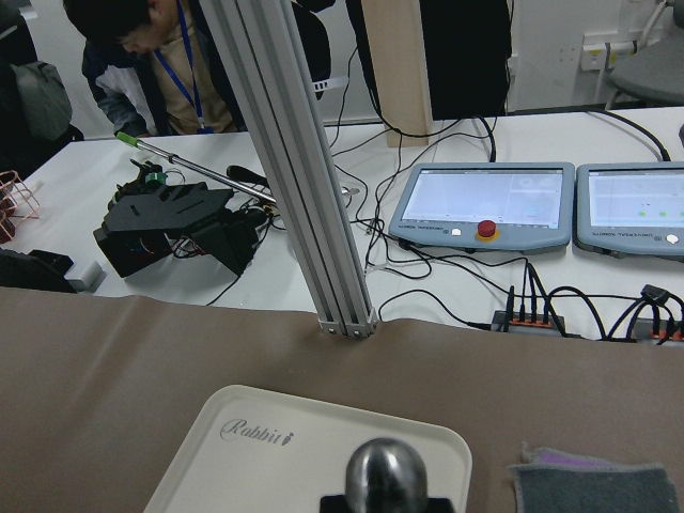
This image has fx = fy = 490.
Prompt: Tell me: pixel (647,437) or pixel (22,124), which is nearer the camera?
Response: It looks like pixel (647,437) is nearer.

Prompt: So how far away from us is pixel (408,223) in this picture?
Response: Roughly 0.874 metres.

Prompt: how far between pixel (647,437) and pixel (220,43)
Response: Roughly 0.512 metres.

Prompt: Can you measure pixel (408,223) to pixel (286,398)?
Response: I get 0.418 metres.

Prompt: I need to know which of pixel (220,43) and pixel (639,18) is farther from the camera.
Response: That would be pixel (639,18).

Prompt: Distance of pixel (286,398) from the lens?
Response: 0.569 metres.

